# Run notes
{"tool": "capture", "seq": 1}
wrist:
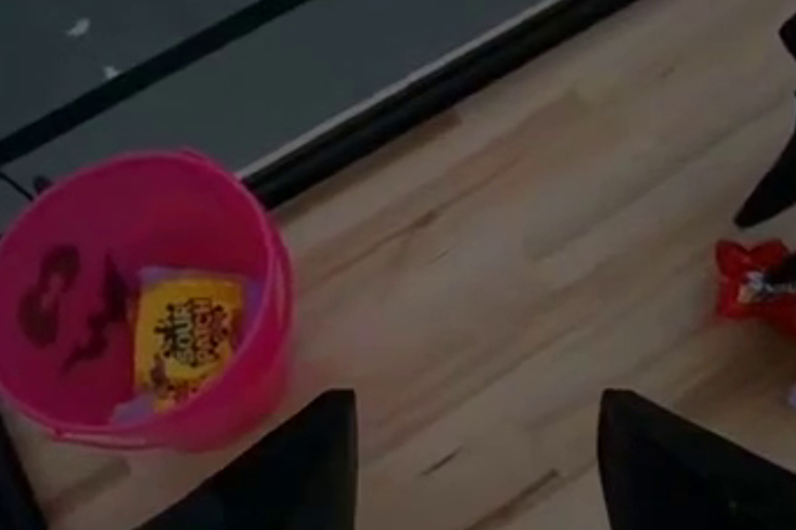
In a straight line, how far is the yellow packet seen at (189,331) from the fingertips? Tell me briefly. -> My estimate: 13.5 inches.
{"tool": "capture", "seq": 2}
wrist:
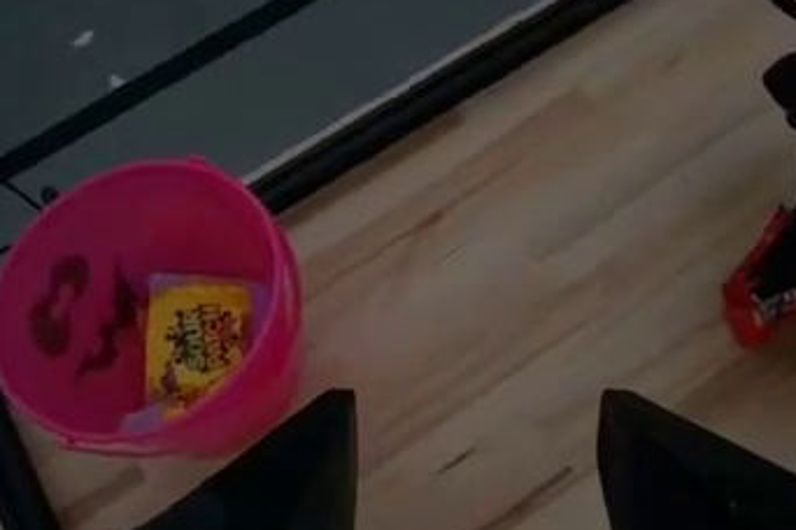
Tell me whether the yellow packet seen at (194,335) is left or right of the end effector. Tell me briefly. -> left
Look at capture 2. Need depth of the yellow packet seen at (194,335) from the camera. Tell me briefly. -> Approximately 16.7 inches.
